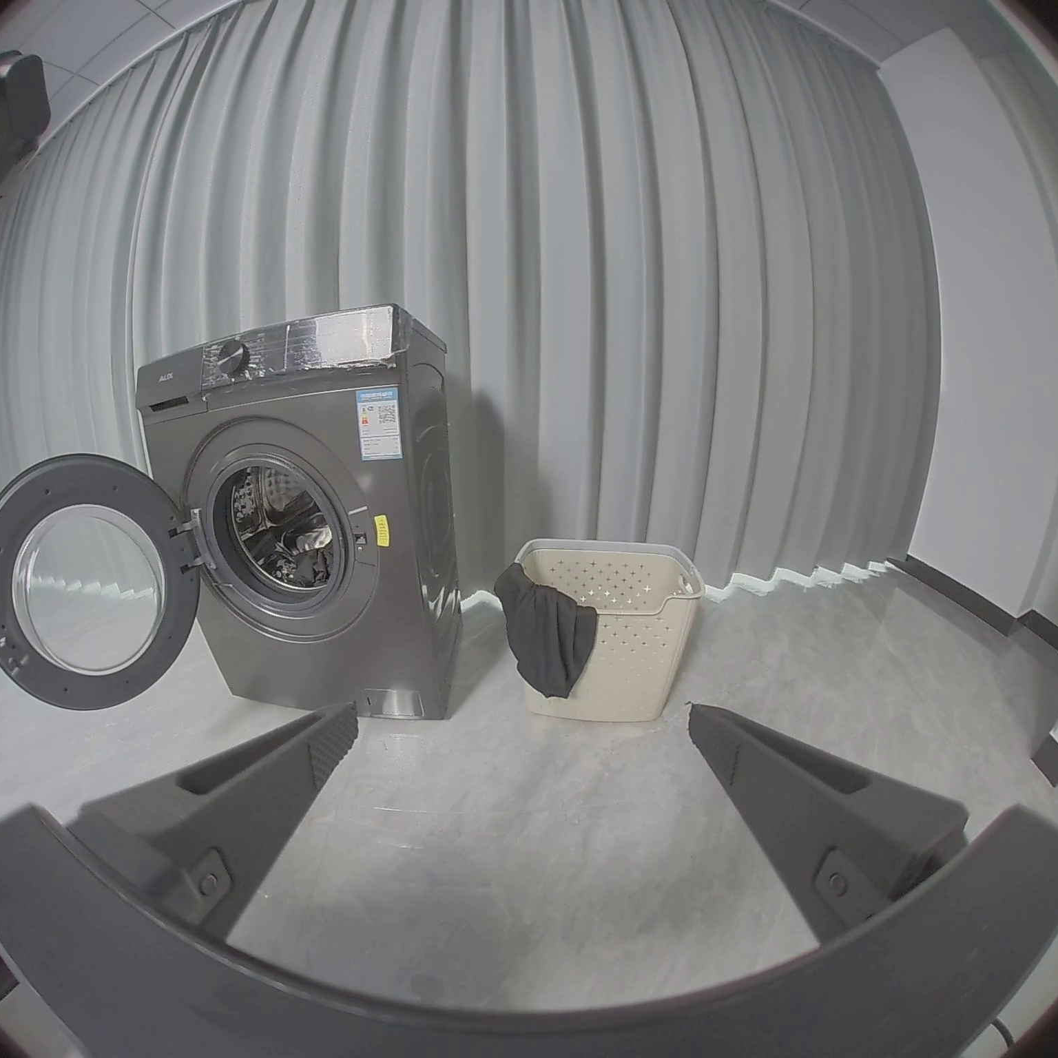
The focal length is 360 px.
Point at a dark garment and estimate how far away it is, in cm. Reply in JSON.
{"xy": [548, 629], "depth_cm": 63.5}
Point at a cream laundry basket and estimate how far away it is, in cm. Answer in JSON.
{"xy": [645, 589], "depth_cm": 88.0}
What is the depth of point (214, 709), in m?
0.712
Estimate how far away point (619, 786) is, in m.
0.600
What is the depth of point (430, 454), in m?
0.699
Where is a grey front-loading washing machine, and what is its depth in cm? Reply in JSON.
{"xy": [301, 516], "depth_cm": 89.7}
